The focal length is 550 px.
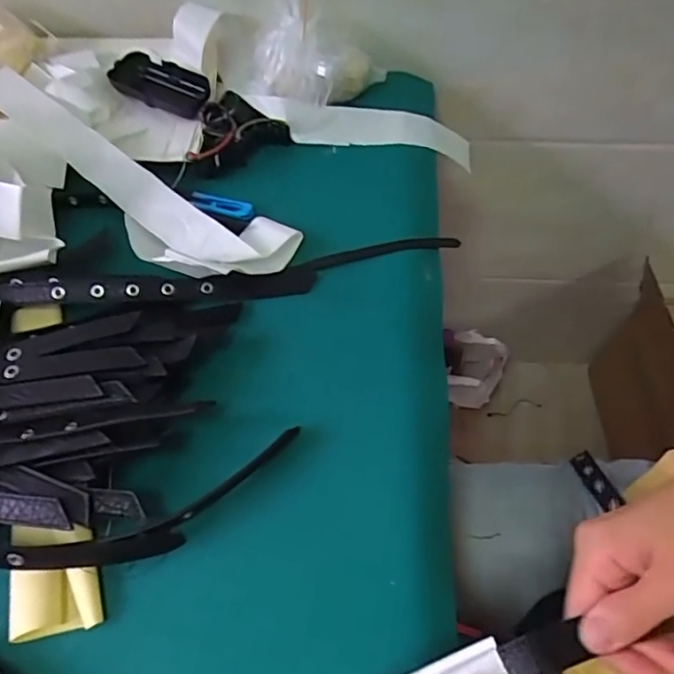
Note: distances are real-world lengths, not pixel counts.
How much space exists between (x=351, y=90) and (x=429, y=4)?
5.25 inches

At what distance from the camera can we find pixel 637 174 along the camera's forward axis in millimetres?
813

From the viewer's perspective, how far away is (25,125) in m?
0.554

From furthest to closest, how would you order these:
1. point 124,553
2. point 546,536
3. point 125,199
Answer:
point 125,199 → point 546,536 → point 124,553

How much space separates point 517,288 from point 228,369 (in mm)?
750

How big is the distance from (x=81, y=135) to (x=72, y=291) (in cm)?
19.3

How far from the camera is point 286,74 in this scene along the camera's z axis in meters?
0.581

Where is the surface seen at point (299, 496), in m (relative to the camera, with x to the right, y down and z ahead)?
(-0.027, 0.117, 0.403)

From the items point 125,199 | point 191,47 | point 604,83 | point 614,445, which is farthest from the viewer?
point 614,445

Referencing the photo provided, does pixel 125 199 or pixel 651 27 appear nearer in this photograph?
pixel 125 199

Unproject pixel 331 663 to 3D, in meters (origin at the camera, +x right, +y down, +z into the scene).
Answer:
(-0.003, 0.211, 0.356)

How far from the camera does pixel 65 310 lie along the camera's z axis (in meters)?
0.465

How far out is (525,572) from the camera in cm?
47.1

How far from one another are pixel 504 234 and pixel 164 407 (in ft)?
2.377

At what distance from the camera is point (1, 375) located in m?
0.407

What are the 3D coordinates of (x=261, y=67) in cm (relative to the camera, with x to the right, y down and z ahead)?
(-8.2, -29.1, 59.6)

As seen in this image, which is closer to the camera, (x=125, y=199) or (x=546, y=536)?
(x=546, y=536)

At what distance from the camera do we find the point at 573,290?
41.42 inches

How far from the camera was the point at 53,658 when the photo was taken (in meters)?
0.343

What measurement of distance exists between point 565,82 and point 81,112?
0.563 meters

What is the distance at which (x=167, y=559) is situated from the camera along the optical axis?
0.373 m

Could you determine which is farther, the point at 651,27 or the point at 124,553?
the point at 651,27

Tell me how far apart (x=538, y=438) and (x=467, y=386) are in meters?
0.268
